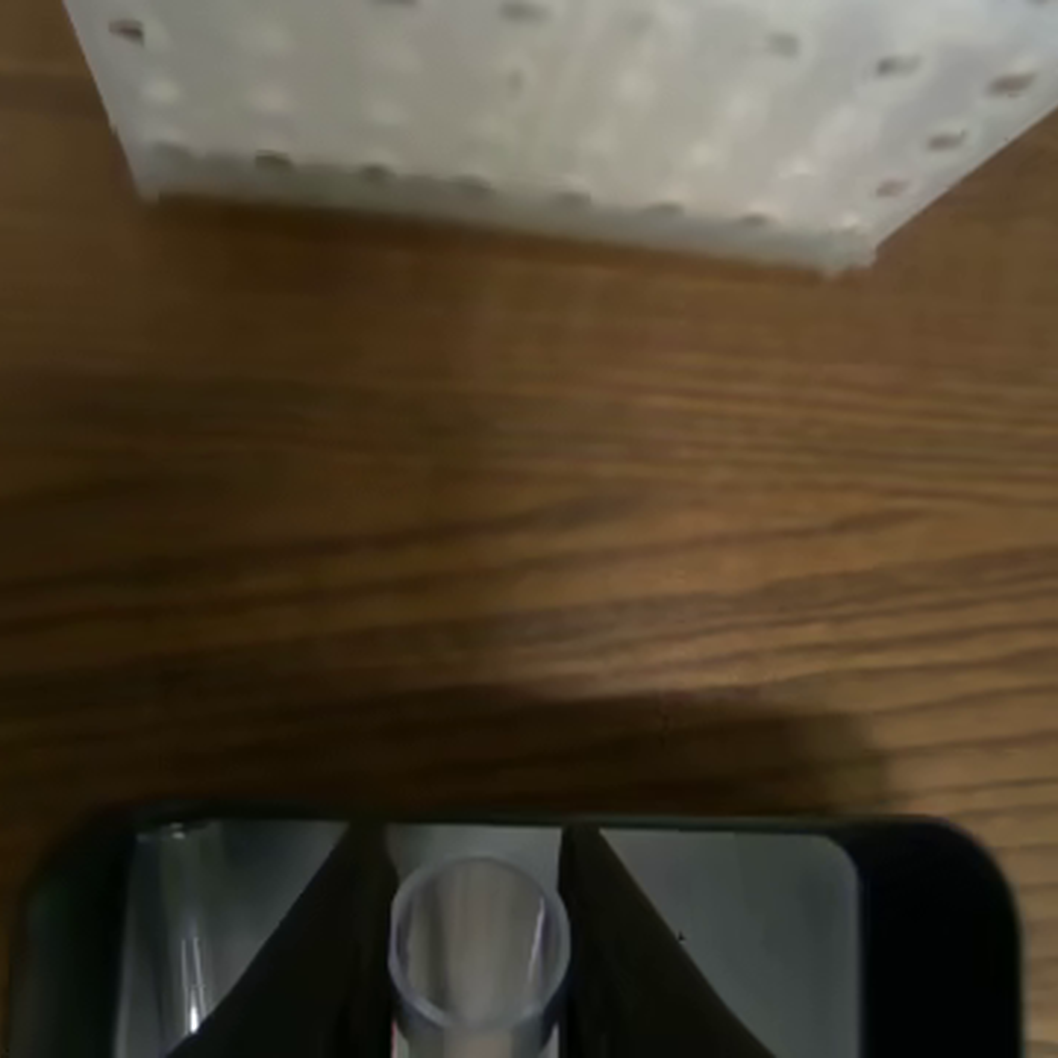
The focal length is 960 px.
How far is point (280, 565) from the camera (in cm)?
21.8
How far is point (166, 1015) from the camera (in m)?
0.197
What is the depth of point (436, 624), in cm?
22.1
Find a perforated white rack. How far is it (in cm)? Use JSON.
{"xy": [721, 127], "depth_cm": 20.4}
